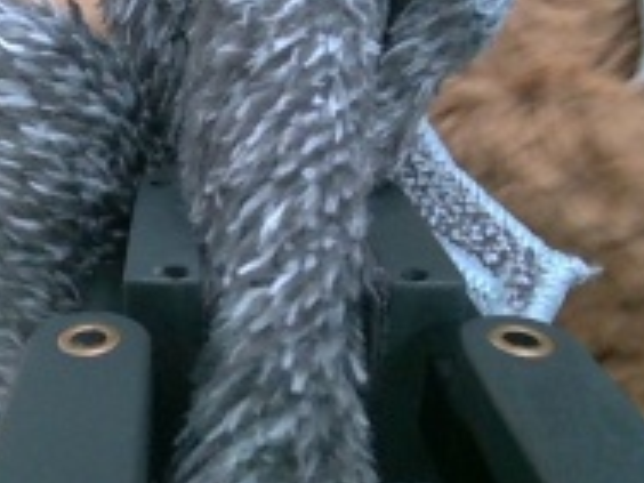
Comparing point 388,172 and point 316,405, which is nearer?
point 316,405

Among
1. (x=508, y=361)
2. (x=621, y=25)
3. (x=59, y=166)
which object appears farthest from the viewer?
(x=621, y=25)

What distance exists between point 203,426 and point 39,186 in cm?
4.2

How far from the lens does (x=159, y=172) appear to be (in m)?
0.10

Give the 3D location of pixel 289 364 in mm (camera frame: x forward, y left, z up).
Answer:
(79, 4, -13)

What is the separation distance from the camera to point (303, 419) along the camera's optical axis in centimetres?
7.7

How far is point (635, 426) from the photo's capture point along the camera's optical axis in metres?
0.07

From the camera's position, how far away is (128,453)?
5.9 cm

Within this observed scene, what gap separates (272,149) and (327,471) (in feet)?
0.12

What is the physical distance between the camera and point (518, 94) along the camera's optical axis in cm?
18.6

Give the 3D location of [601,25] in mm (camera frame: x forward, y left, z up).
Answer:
(194, -68, 53)

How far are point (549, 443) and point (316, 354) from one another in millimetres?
25

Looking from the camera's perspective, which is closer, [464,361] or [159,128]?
[464,361]

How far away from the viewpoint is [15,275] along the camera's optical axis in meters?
0.10

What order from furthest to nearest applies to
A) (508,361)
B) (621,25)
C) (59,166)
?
(621,25)
(59,166)
(508,361)

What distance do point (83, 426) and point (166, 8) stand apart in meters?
0.06

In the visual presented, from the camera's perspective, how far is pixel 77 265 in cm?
10.0

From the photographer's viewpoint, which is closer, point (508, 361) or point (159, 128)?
point (508, 361)

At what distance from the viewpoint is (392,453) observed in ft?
0.29

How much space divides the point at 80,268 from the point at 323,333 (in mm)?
39

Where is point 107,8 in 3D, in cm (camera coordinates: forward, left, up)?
(10.5, 3.1, 3.4)

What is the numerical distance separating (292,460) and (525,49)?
0.14 metres

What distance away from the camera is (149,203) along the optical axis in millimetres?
94
